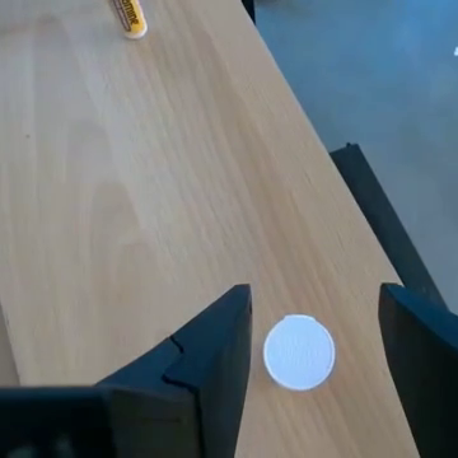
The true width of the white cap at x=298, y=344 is 26 millimetres.
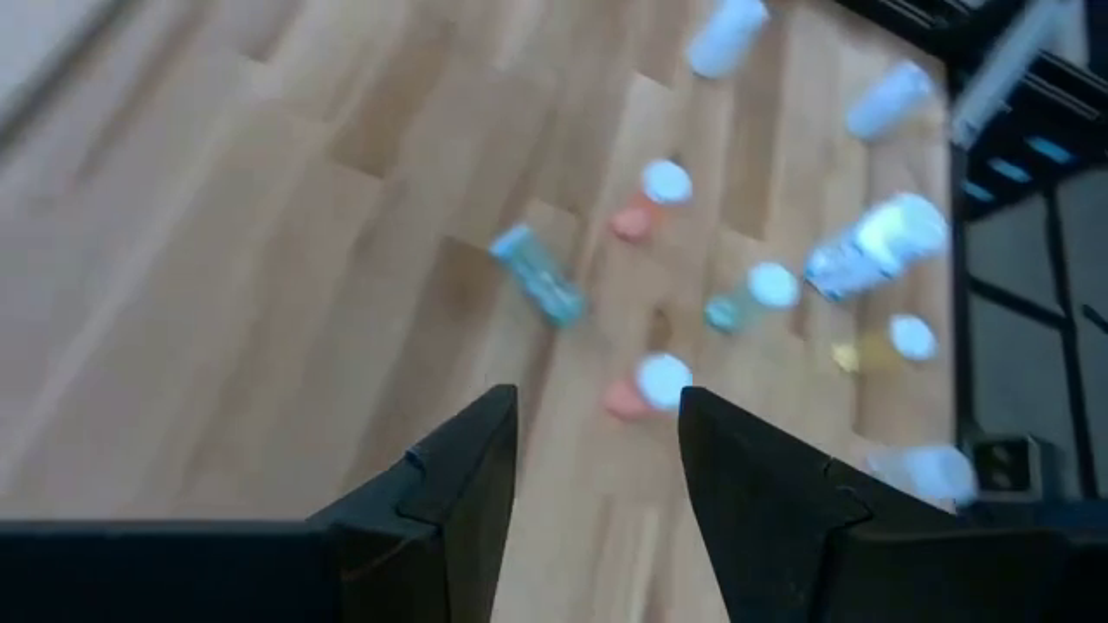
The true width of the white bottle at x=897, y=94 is 36 millimetres.
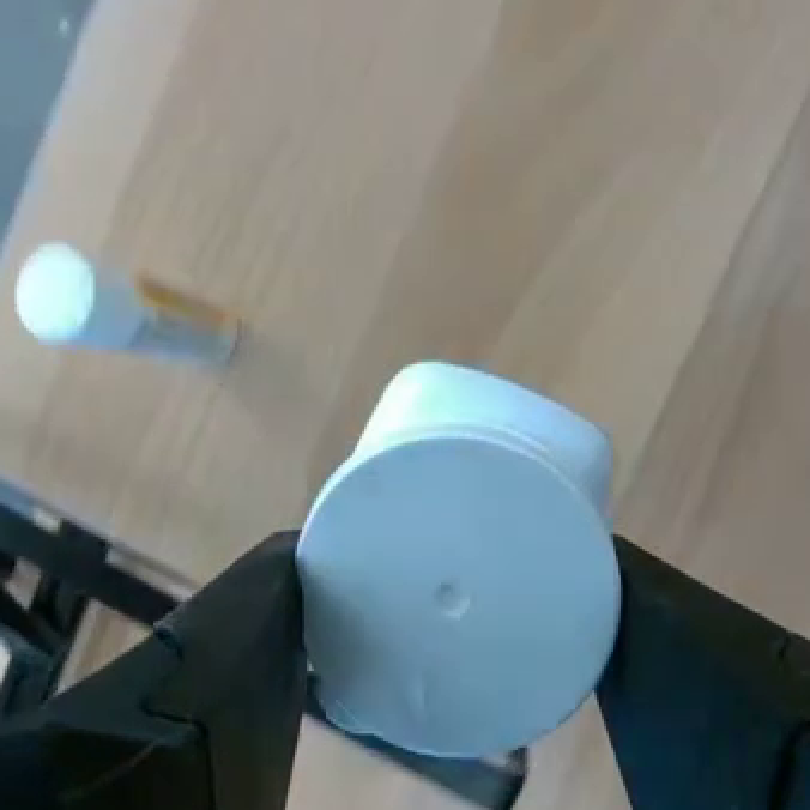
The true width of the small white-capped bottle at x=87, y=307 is 16 millimetres.
